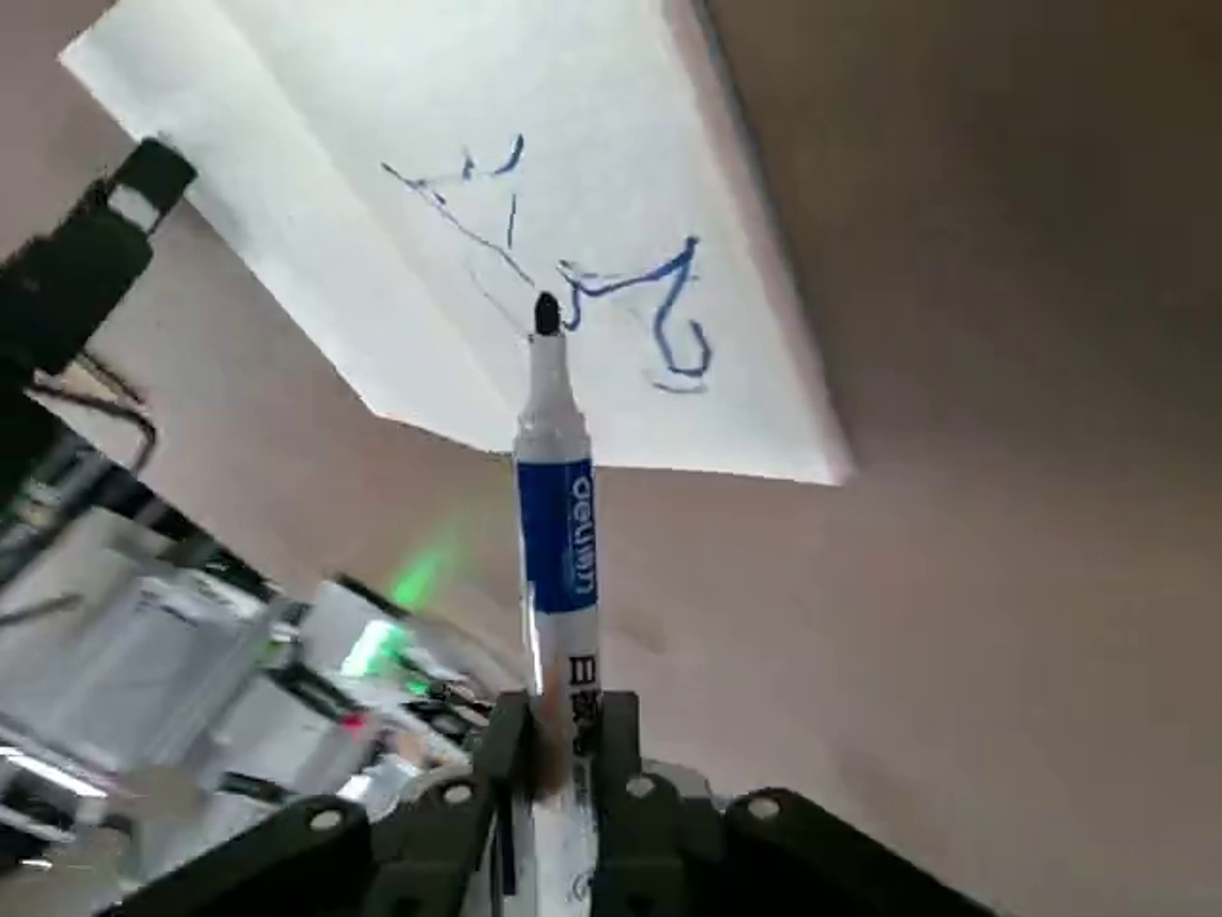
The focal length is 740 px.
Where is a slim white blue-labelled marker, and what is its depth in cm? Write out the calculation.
Location: (554, 440)
Opposite edges: (524, 604), (597, 600)
Size in pixels = √((597 − 524)² + (604 − 600)²) = 73 px
Physical size ≈ 1.3 cm
Depth = focal length × physical size ÷ size in pixels = 740 × 1.3 ÷ 73 = 13.2 cm
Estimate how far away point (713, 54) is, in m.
0.162
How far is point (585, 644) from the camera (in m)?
0.133
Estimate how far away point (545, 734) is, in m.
0.137
